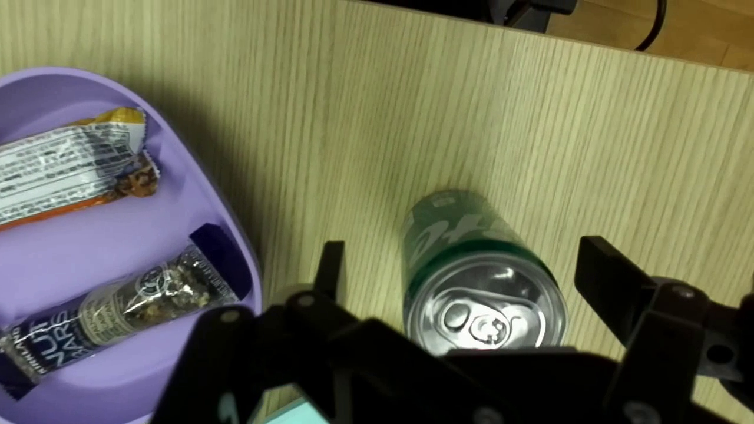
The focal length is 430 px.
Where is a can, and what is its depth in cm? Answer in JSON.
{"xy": [483, 299], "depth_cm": 14.4}
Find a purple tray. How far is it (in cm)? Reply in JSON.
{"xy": [69, 252], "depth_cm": 24.7}
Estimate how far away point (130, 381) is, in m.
0.26
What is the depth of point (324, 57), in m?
0.23
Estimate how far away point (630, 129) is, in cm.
23.4
